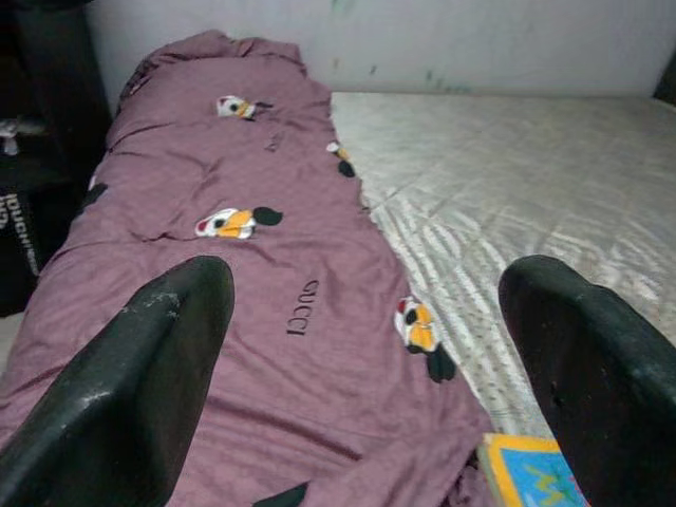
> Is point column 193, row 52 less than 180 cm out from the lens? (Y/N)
Y.
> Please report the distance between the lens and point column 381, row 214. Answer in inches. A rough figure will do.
31 in.
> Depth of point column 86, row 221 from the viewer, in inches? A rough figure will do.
27 in.
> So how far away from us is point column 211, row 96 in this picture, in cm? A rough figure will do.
103 cm.
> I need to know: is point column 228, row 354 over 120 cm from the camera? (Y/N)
N.
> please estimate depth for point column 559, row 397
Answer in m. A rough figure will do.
0.08 m.
